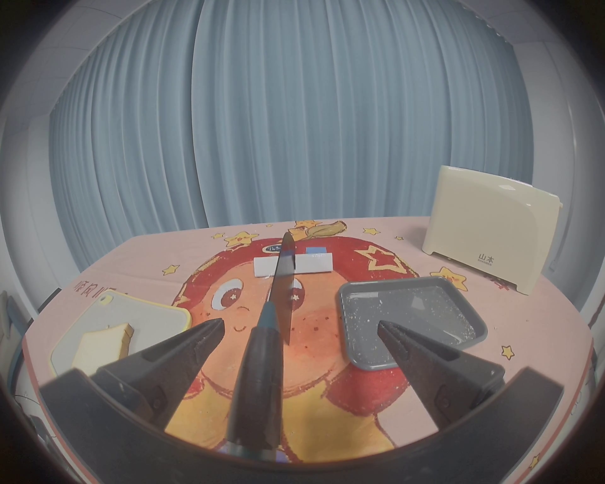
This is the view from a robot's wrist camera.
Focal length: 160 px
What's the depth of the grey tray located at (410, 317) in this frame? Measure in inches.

approx. 5.7 inches

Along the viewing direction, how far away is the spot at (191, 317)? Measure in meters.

approx. 0.164 meters

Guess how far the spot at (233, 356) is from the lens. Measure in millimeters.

approx. 127 millimeters

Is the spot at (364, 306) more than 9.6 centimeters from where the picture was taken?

yes

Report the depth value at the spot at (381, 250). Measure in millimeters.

approx. 284 millimeters

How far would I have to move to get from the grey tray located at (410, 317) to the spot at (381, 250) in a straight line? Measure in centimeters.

approx. 15.7 centimeters

